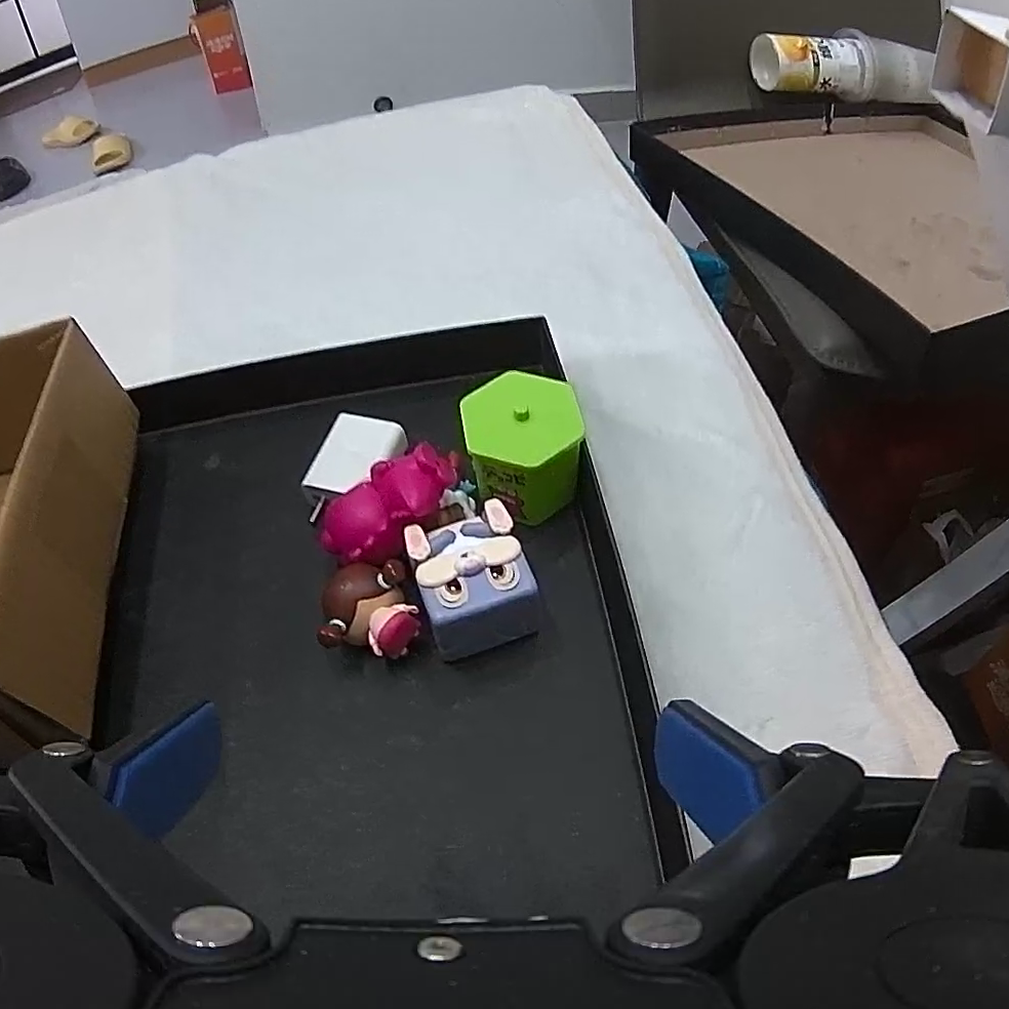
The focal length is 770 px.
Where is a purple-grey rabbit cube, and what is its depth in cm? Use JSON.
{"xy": [480, 592], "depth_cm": 28.8}
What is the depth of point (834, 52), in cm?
57.3
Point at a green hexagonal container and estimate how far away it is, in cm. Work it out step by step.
Location: (523, 443)
Edge pixels: (507, 373), (547, 520)
Size in pixels = √((547 − 507)² + (520 − 373)²) = 152 px
True size ≈ 6.8 cm
Distance = focal length × true size / size in pixels = 770 × 6.8 / 152 = 34.4 cm
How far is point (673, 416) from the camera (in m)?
0.37
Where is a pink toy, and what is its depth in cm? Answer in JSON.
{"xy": [382, 505], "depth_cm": 31.4}
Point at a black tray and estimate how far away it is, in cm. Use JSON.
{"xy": [377, 771], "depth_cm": 28.7}
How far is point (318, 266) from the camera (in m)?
0.50
